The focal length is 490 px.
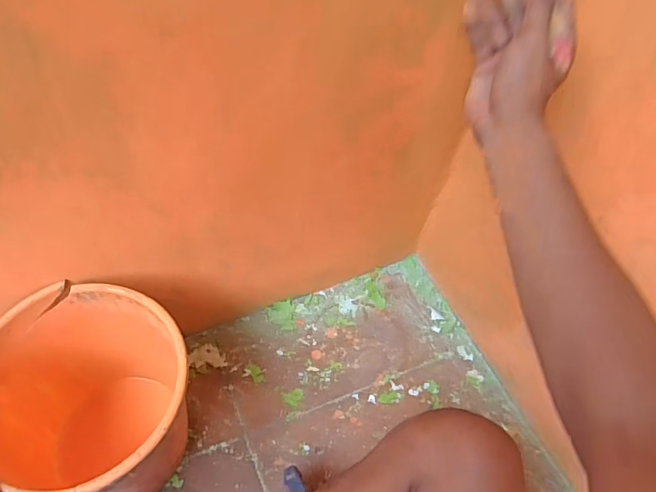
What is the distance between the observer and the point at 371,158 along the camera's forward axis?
0.658 meters

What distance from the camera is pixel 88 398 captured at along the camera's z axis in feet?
2.259

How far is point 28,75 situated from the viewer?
373 millimetres

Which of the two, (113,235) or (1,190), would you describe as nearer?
(1,190)

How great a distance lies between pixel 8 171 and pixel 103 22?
0.172 m

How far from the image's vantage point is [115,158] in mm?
469

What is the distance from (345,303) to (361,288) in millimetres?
45

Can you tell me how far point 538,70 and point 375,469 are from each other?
40.4cm

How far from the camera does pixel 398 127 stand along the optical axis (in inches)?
25.12

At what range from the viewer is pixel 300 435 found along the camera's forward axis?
0.723 metres

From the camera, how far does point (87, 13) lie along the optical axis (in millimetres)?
358

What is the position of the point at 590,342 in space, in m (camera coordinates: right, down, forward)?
(0.177, 0.066, 0.348)

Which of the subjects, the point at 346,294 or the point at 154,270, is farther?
the point at 346,294

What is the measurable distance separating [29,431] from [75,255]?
247 millimetres

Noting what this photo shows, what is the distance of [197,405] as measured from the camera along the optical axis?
0.733 m

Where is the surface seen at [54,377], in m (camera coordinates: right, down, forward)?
(-0.371, 0.179, 0.627)

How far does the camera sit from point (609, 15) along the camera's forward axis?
494 mm

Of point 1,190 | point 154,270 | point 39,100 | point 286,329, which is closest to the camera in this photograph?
point 39,100

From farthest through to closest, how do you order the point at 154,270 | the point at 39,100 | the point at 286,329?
the point at 286,329, the point at 154,270, the point at 39,100

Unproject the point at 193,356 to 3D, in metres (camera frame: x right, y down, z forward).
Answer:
(-0.220, 0.180, 0.774)

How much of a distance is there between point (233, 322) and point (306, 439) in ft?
0.765

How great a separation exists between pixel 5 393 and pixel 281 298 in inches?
17.11

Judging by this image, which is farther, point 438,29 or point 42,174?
point 438,29
